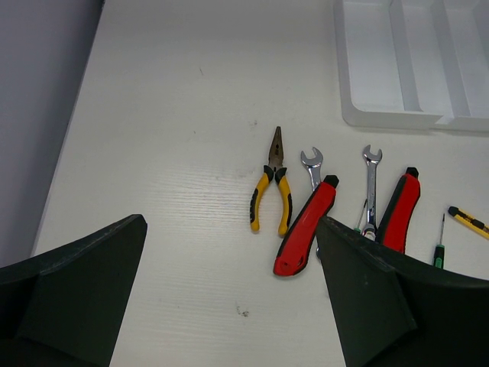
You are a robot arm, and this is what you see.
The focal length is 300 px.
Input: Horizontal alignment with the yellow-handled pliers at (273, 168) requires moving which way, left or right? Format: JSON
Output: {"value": "right"}
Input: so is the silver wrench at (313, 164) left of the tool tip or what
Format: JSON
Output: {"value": false}
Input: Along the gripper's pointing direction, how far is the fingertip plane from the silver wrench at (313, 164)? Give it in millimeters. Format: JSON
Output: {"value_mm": 223}
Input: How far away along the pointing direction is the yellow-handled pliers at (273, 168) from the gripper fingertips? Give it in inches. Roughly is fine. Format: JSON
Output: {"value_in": 8}
